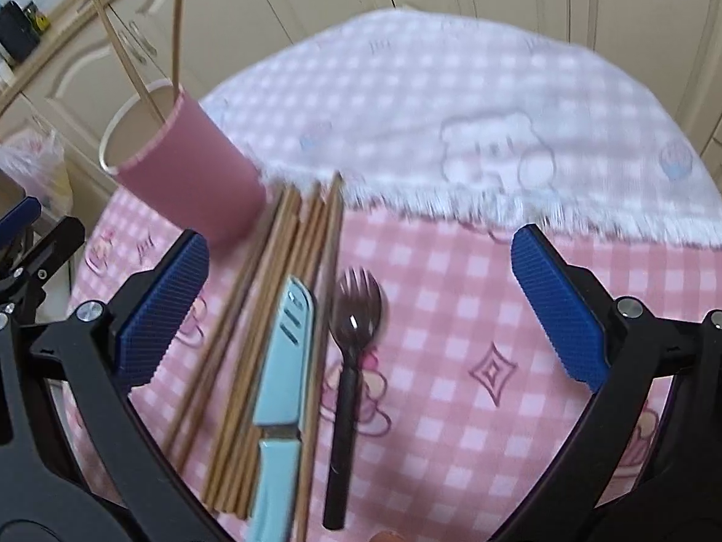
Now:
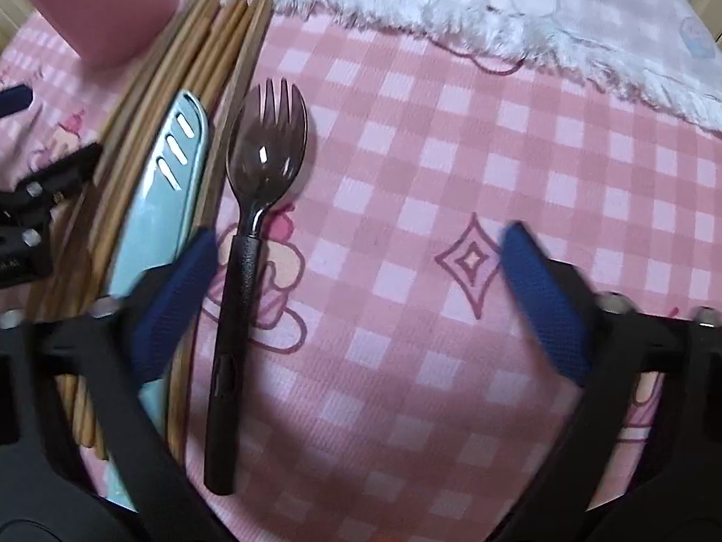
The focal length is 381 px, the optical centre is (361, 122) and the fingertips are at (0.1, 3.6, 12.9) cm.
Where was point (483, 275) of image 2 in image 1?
[499, 380]
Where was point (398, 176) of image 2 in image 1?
[443, 323]
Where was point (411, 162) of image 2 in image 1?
[451, 313]
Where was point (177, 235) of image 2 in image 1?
[300, 375]
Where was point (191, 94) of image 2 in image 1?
[297, 279]
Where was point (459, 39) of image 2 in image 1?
[479, 219]
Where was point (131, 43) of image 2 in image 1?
[235, 229]
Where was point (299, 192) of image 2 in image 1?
[380, 339]
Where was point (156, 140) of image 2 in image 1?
[276, 312]
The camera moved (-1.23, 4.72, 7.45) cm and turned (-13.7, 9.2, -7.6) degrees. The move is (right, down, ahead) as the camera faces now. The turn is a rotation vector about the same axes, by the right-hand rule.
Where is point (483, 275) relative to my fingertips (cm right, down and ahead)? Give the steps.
Same point in image 1: (499, 380)
Lens distortion: too large to triangulate
Depth ≈ 11.4 cm
Right of the camera ≈ 4.0 cm
Down from the camera ≈ 5.1 cm
From the fingertips = (right, down, depth) − fingertips = (4.0, 5.1, 11.4) − (0.1, 3.6, 12.9) = (3.9, 1.5, -1.5) cm
Is that point where the fingertips would close? maybe
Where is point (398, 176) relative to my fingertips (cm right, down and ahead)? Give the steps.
Same point in image 1: (443, 323)
Lens distortion: too large to triangulate
Depth ≈ 13.5 cm
Right of the camera = (x − centre x) × depth ÷ focal length = (398 − 361) × 13.5 ÷ 381 = 1.3 cm
Down from the camera = (y − centre y) × depth ÷ focal length = (176 − 122) × 13.5 ÷ 381 = 1.9 cm
From the fingertips = (right, down, depth) − fingertips = (1.3, 1.9, 13.5) − (0.1, 3.6, 12.9) = (1.2, -1.7, 0.6) cm
Is that point where the fingertips would close? maybe
